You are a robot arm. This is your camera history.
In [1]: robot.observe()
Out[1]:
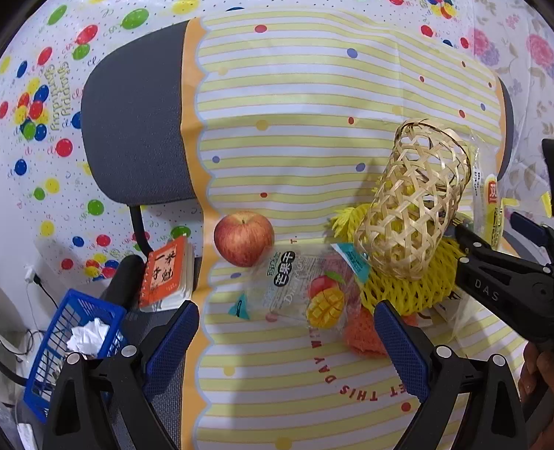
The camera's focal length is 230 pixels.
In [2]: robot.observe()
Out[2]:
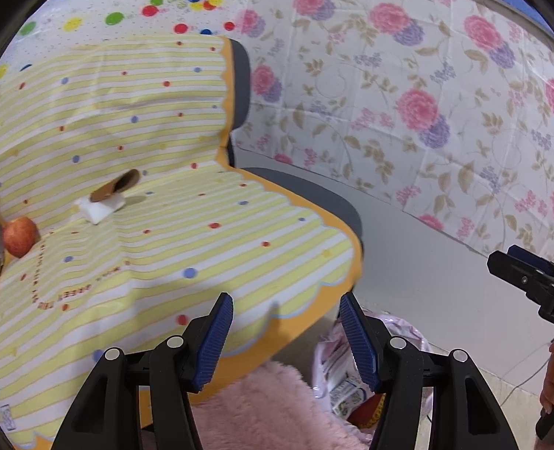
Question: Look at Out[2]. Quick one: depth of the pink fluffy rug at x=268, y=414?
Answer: From where the picture was taken, the pink fluffy rug at x=268, y=414 is about 14.9 centimetres away.

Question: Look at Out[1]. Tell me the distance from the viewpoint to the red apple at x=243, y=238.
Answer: The range from the camera to the red apple at x=243, y=238 is 27.1 centimetres.

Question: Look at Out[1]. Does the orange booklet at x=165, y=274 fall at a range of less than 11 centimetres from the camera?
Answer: nope

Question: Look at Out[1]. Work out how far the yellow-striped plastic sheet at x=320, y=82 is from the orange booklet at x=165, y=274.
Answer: Measured point to point, the yellow-striped plastic sheet at x=320, y=82 and the orange booklet at x=165, y=274 are 30.5 centimetres apart.

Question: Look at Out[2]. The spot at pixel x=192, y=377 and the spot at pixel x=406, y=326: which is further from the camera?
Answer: Between the spot at pixel x=192, y=377 and the spot at pixel x=406, y=326, the object deeper in the scene is the spot at pixel x=406, y=326.

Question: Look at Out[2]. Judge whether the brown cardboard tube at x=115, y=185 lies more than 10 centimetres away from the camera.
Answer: yep

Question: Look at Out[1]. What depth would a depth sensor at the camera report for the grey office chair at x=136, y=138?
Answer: From the lens, the grey office chair at x=136, y=138 is about 24.9 centimetres away.

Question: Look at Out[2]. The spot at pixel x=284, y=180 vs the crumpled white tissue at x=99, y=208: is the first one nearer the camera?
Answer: nope

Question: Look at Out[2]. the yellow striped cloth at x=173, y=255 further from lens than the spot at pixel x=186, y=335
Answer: yep

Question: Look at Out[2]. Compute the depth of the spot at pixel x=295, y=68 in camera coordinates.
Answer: Looking through the camera, the spot at pixel x=295, y=68 is about 57.3 centimetres away.

